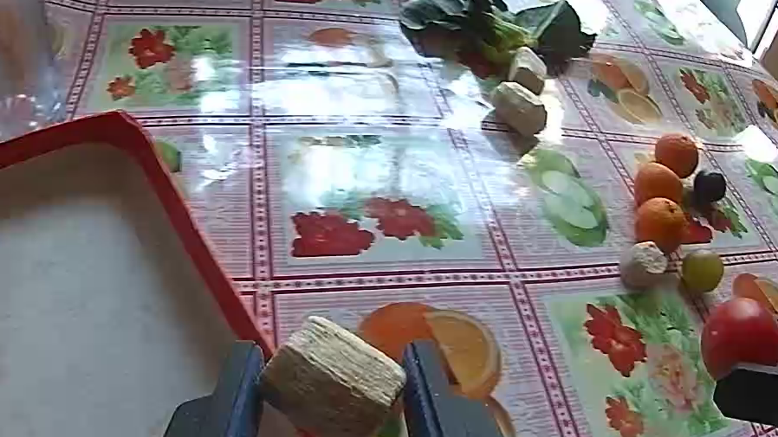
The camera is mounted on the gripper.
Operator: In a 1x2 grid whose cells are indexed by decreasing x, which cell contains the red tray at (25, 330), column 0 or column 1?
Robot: column 1
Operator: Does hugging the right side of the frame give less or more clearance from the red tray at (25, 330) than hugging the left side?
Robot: more
